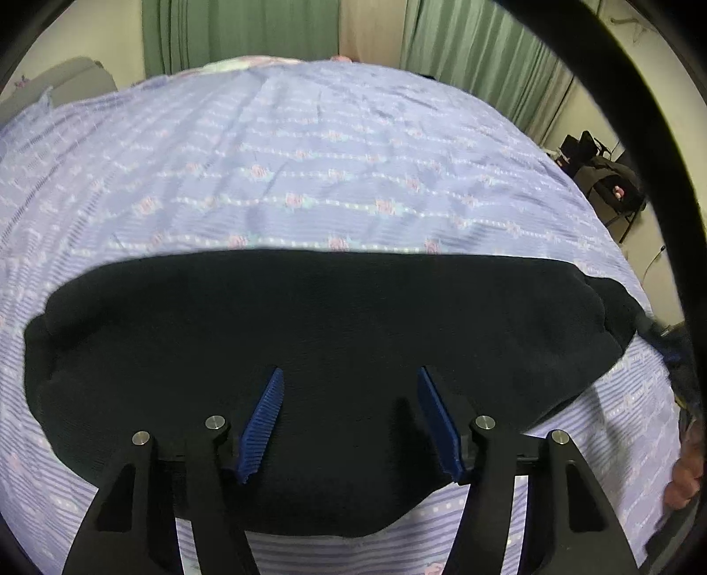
- What's the camera's distance to the point at 260,184? No need to be exact.
- It's 24 cm away.
- Which is nearer to us in this shot, the point at 522,145 or the point at 298,398?
- That would be the point at 298,398.
- i need the depth for the point at 325,281
No need to be exact.
- 17 cm.
- Does the camera see the point at 194,491 from a shorter distance than the point at 308,363?
- Yep.
- Depth to the point at 491,450, please. No need to be exact.
- The depth is 6 cm.
- How far is the point at 522,145 away from the point at 491,450? No need to be exact.
- Best guess: 76 cm.
